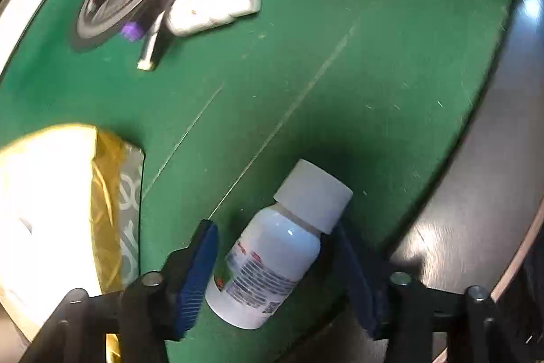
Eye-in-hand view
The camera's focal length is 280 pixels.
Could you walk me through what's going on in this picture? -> A gripper with two dark jaws is positioned around a small white bottle lying on a green surface. A yellow and white package sits off to the left, and a few other items are partly visible near the top. A dark, curved edge runs along the right side.
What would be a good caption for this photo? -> A robotic gripper reaches for a small white bottle on a green tabletop.
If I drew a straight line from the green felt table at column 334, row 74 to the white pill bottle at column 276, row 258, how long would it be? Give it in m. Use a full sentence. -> The distance of the green felt table at column 334, row 74 from the white pill bottle at column 276, row 258 is about 0.103 meters.
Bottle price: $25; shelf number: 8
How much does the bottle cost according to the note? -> $25
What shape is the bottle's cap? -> The cap is a short cylinder.
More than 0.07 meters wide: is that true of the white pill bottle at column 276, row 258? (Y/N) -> N
